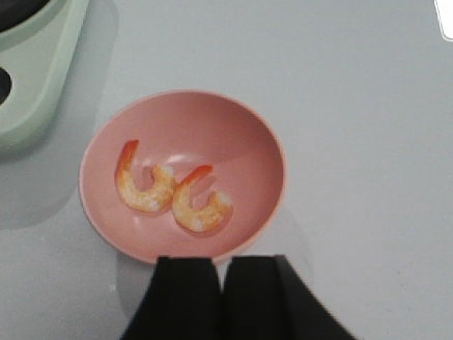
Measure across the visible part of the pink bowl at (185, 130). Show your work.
Actual size ≈ 13.3 cm
Opposite edges: (79, 179), (285, 173)
Size in pixels = √((285 − 79)² + (179 − 173)²) = 206 px
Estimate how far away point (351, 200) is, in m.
0.384
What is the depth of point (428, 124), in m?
0.419
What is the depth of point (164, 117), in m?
0.373
